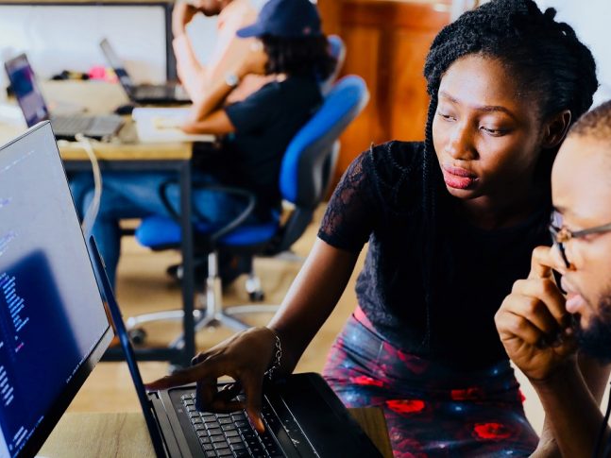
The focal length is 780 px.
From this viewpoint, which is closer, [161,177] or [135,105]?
[161,177]

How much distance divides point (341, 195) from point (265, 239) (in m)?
1.19

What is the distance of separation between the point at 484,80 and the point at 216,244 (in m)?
1.45

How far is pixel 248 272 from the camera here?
3081 millimetres

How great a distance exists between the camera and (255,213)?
2452 millimetres

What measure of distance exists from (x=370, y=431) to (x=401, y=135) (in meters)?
2.99

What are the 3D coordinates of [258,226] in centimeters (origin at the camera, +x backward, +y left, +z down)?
(-246, 15, -1)

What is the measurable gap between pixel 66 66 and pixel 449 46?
331 cm

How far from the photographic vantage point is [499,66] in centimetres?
109

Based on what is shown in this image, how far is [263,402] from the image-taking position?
1.02 meters

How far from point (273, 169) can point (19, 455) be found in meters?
1.74

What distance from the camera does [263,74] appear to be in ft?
8.24

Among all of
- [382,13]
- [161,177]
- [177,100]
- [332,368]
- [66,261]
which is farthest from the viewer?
[382,13]

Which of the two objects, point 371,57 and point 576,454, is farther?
point 371,57

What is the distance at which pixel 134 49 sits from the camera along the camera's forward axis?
4.07 metres

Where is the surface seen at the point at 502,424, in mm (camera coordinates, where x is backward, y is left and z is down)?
(-1248, -312, 309)

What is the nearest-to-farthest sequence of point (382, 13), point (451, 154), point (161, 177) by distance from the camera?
point (451, 154) → point (161, 177) → point (382, 13)

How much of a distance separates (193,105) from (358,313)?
1338 mm

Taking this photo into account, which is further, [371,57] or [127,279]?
[371,57]

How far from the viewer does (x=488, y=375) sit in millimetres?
1335

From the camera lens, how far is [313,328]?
4.10 feet

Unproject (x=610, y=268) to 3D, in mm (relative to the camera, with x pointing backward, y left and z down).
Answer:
(-736, -283, 37)

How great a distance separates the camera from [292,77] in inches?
95.9
